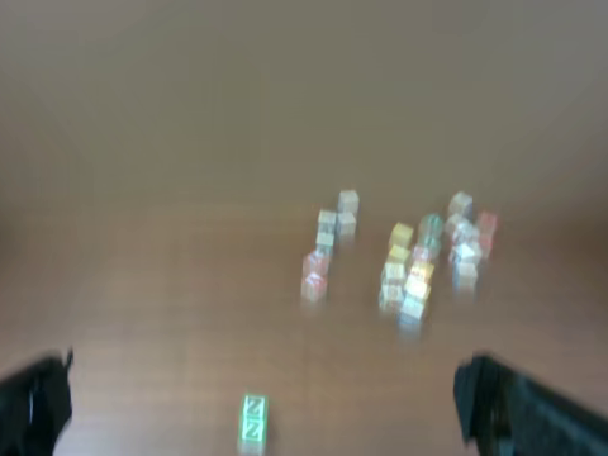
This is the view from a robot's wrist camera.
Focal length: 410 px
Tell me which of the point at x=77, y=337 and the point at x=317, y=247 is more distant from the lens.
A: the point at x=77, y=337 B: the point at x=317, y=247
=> B
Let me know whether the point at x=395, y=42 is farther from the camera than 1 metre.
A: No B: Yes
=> A
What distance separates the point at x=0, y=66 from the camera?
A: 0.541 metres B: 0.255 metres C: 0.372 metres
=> A
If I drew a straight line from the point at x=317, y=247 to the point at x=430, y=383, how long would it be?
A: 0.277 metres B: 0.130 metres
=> A
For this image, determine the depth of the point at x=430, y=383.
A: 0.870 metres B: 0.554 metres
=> B
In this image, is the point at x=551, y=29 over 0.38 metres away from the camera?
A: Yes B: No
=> A
